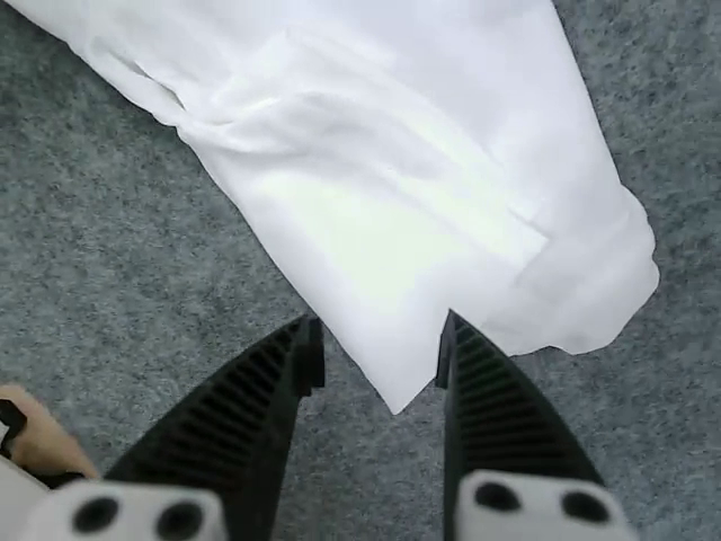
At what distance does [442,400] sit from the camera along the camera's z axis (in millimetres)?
245

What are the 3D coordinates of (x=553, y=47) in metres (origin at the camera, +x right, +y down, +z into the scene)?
(0.070, -0.075, 0.179)

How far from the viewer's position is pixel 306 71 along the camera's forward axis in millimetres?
180

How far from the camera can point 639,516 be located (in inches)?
10.93

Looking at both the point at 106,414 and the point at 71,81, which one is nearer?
the point at 71,81

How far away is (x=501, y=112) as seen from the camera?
7.44 inches

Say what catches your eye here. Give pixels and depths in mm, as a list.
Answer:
- white shirt (383,192): 203 mm

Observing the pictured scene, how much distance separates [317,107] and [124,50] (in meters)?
0.070

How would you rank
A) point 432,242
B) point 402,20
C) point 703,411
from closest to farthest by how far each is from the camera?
point 402,20
point 432,242
point 703,411

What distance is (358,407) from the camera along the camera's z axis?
0.811ft

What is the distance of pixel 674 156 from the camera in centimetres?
19.6

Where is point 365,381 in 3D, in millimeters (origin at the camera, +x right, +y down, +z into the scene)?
(5, 56, 240)

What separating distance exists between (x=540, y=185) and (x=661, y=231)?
0.187 feet

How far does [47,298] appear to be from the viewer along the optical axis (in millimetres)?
222

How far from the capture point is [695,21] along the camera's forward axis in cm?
17.6

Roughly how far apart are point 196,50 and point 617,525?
18.1 cm

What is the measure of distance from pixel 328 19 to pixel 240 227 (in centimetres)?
8.4
